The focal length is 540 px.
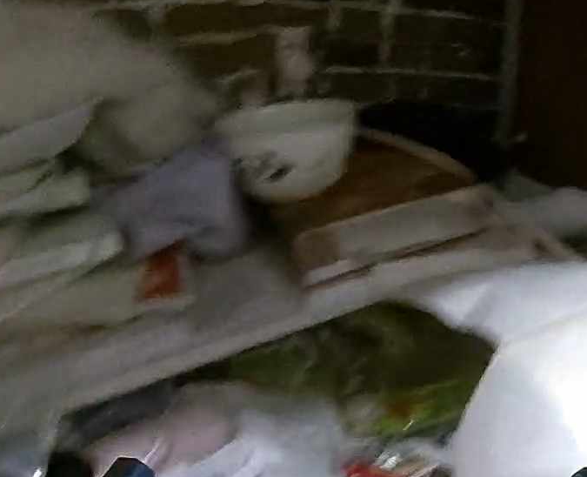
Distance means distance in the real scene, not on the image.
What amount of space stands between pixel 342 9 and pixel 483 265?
0.441 metres

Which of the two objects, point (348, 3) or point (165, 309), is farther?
point (348, 3)

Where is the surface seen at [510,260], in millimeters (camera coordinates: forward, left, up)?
(423, -180, -15)

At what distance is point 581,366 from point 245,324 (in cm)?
21.5

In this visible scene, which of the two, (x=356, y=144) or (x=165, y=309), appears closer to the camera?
(x=165, y=309)

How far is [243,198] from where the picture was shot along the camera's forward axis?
42.4 centimetres

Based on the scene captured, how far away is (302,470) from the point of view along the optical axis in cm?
33.6

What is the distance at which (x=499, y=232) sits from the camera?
1.415 ft

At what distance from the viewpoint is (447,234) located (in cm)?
41.8

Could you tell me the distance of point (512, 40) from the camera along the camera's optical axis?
2.518 feet

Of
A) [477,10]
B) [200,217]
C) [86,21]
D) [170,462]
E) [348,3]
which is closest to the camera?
[170,462]

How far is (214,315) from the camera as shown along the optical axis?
0.365m

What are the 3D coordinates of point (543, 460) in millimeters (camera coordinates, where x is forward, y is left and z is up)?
(188, -102, -89)

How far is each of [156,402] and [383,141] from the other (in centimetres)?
32.1

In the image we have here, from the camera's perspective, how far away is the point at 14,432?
297 mm

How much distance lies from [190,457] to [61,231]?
18.7 cm

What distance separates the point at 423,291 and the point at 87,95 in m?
0.325

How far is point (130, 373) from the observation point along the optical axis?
1.084ft

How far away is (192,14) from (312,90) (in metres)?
0.192

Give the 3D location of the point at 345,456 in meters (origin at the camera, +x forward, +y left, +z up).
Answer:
(0.346, -0.034, -0.149)

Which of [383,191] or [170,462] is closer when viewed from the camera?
[170,462]

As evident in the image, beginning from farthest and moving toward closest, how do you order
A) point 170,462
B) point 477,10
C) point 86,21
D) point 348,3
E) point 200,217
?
point 477,10 → point 348,3 → point 86,21 → point 200,217 → point 170,462

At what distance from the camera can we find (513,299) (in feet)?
0.904
